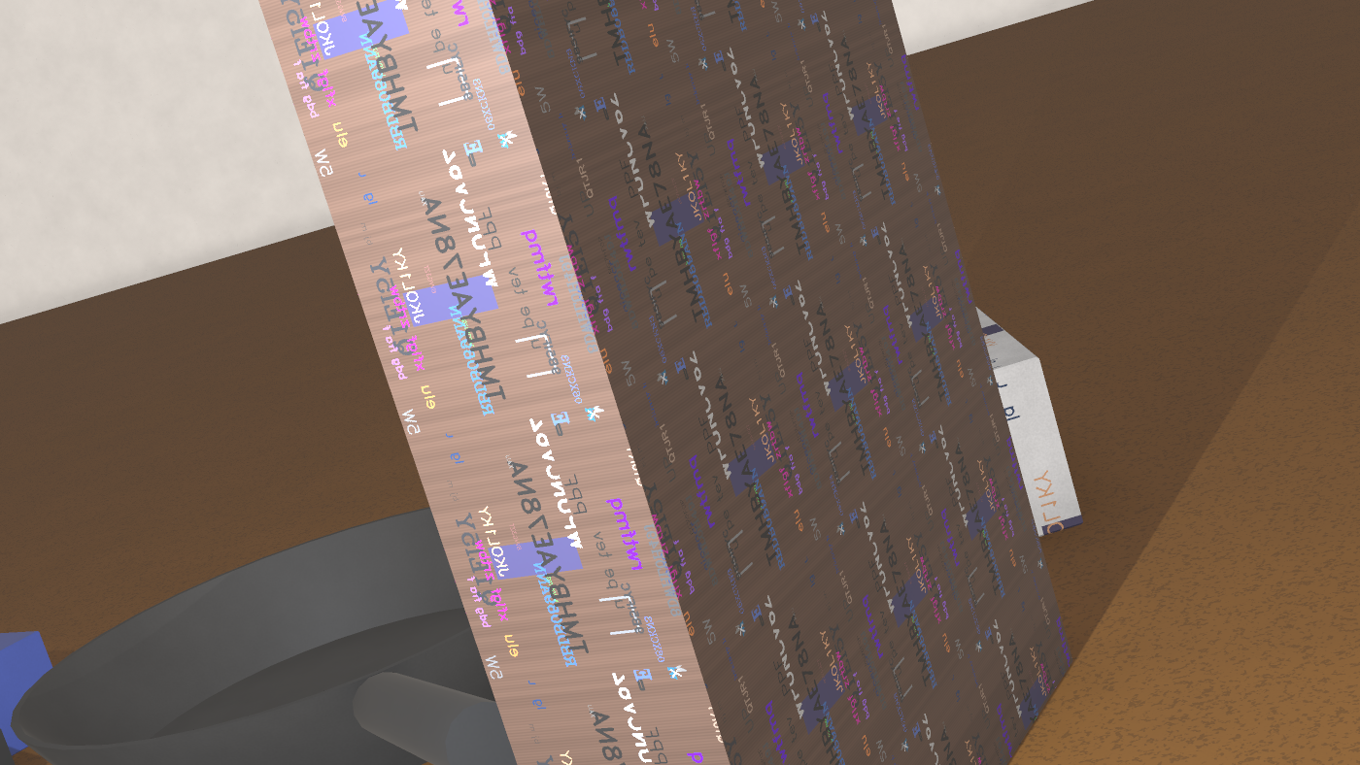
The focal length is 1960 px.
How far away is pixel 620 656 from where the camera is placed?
1.415 feet

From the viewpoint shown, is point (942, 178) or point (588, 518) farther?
point (942, 178)

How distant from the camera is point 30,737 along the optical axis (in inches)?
28.26

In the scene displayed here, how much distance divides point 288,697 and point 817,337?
1.311ft

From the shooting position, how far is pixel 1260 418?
0.80m

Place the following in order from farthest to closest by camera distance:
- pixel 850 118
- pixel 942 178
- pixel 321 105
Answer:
pixel 942 178 > pixel 850 118 > pixel 321 105

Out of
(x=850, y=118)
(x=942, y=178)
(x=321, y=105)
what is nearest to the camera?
(x=321, y=105)

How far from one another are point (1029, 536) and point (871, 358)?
0.11m

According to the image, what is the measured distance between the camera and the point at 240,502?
1.27 metres

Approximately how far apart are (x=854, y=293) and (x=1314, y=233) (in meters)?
0.66

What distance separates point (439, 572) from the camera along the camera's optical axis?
876mm

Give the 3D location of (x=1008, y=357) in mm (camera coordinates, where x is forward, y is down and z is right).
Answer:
(739, -9, 124)

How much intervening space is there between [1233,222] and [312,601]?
0.62 m

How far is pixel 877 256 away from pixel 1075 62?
1.95 m

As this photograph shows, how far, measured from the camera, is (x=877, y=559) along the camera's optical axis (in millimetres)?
506

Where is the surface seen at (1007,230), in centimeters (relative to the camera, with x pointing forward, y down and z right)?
(140.2, -10.9, 23.4)

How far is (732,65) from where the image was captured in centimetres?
48.1

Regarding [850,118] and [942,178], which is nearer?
[850,118]

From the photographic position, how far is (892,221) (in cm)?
54.8

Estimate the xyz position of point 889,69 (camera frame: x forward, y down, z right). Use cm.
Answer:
(56.4, -9.0, 6.0)

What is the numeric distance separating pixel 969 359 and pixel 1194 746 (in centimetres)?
12.8

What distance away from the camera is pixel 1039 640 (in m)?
0.59
